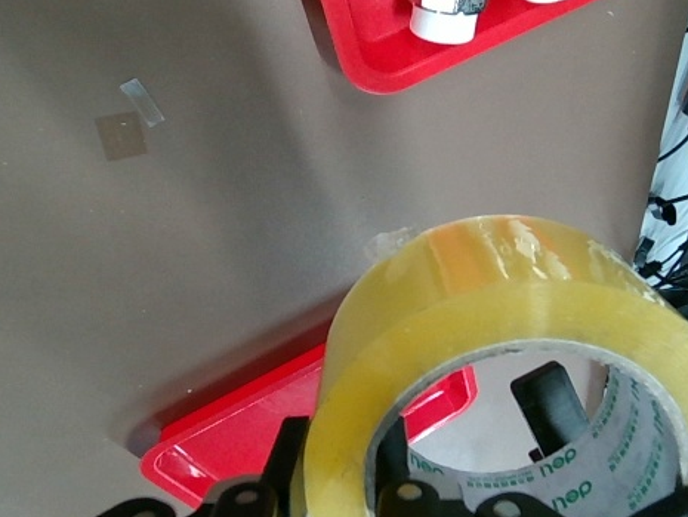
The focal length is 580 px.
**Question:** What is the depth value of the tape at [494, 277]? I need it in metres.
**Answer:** The depth is 0.126 metres.

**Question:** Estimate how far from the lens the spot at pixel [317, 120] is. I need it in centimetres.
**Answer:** That's 39.5 centimetres.

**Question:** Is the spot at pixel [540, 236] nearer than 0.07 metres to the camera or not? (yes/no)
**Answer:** no

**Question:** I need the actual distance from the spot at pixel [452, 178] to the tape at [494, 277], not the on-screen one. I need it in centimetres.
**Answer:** I'd say 37.4 centimetres.

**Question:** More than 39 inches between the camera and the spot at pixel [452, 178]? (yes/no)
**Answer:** no

